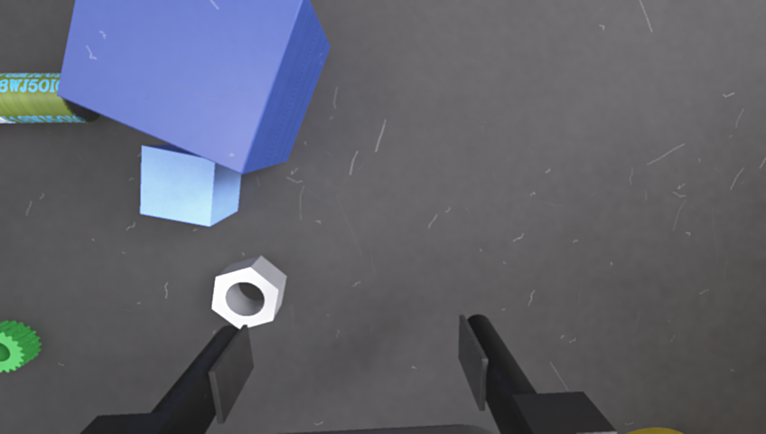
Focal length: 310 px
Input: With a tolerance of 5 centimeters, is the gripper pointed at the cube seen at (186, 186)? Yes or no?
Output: No
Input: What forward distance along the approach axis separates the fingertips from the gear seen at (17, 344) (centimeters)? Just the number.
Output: 3.1
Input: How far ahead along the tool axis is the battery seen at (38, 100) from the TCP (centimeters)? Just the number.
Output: 1.7
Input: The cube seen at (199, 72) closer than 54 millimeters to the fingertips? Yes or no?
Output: No
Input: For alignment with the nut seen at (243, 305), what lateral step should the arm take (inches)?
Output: left by 2.6
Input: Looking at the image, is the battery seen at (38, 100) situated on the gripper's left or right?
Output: left
